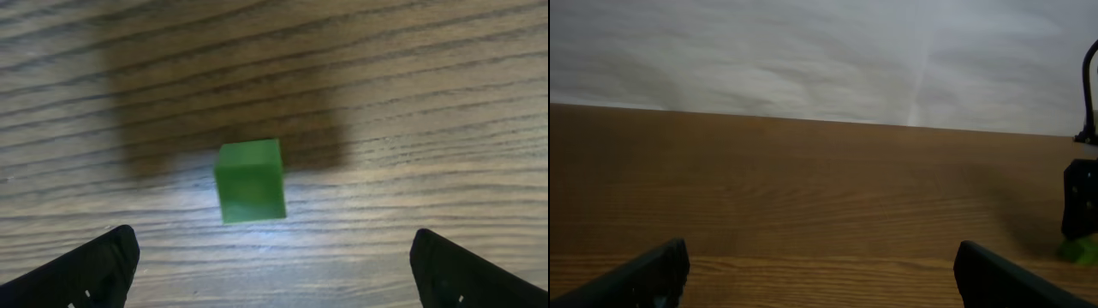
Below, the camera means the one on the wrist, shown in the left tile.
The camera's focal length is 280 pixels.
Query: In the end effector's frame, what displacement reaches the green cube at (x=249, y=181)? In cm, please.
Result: left 1.0, up 1.4, forward 1.8
